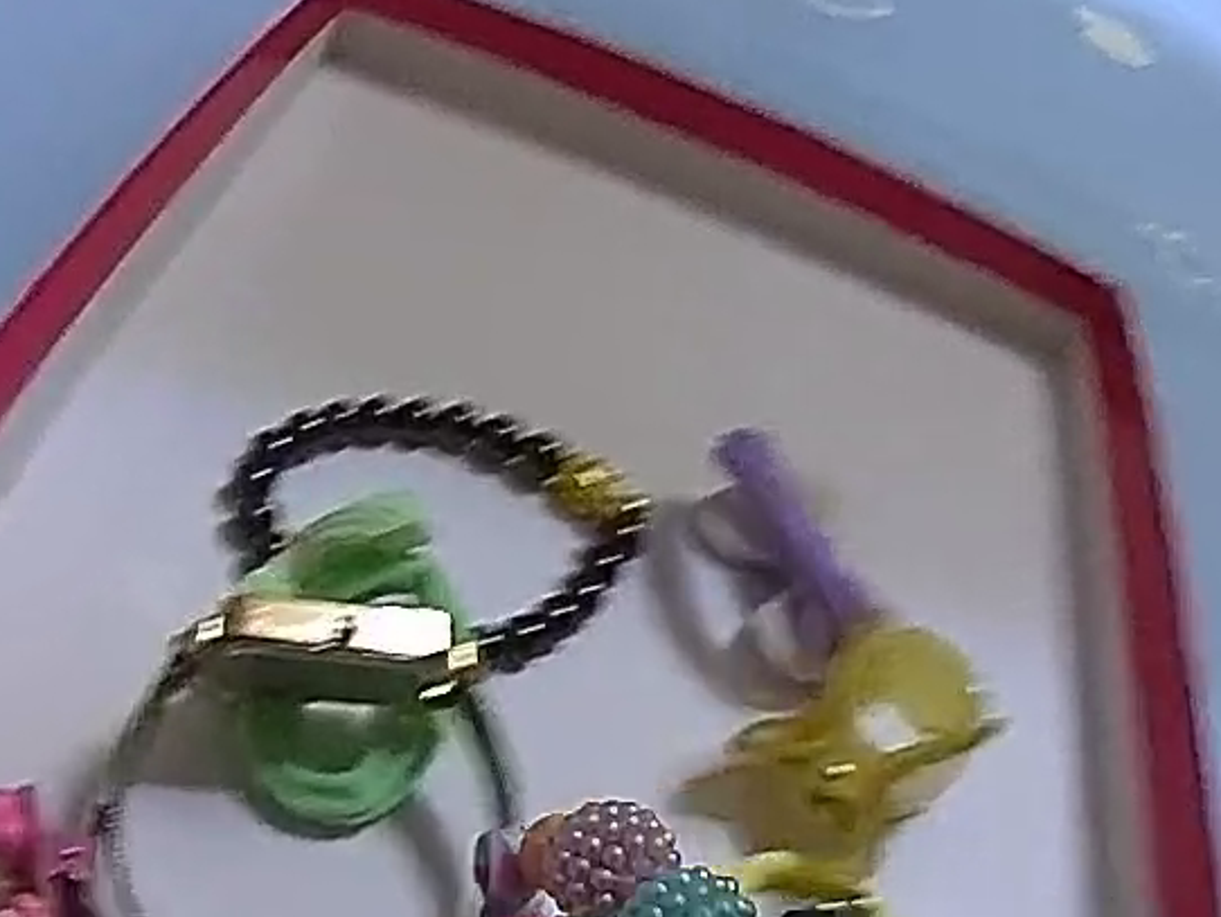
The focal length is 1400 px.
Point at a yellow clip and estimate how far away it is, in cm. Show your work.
Position in the image: (827, 776)
Edge pixels: (764, 848), (945, 641)
Apparent span = √((945 - 764)² + (848 - 641)²) = 275 px
Actual span ≈ 4.5 cm
Depth = focal length × actual span / apparent span = 1400 × 4.5 / 275 = 22.9 cm
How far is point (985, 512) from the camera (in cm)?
30.6
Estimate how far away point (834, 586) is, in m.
0.243
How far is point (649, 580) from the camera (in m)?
0.252
